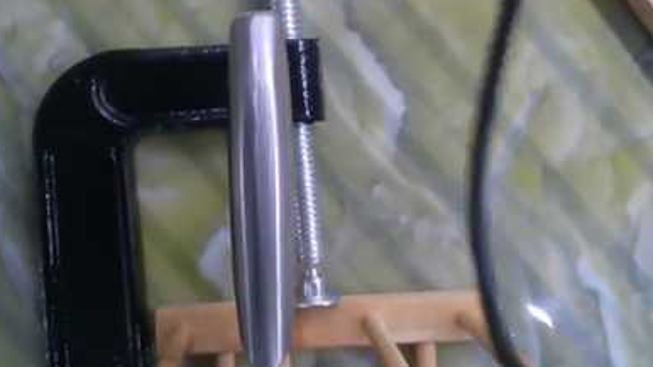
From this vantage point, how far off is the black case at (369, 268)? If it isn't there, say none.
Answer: none
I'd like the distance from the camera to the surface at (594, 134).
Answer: Approximately 37 cm.
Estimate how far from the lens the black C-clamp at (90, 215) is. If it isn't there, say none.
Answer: Approximately 34 cm.
